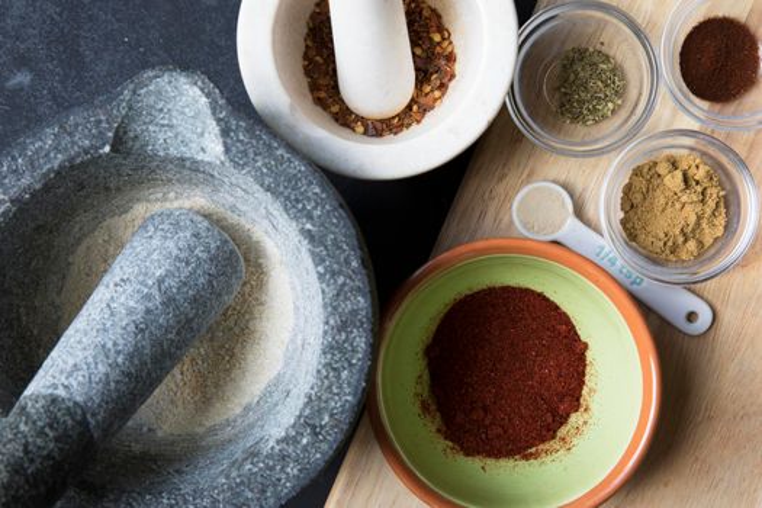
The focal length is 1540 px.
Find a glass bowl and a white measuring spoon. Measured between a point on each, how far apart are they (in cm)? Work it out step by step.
Glass bowl: pixel (732, 201), depth ≈ 66.3 cm
White measuring spoon: pixel (610, 261), depth ≈ 65.8 cm
Offset across the image ≈ 5.9 cm
Depth offset = 66.3 − 65.8 = 0.5 cm
Straight-line distance = √(offset across the image² + depth offset²) = √(5.9² + 0.5²) = 5.9 cm
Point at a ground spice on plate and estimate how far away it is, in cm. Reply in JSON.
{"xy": [505, 372], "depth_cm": 65.0}
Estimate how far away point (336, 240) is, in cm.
56.8
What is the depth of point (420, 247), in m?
0.702
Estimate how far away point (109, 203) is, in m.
0.609
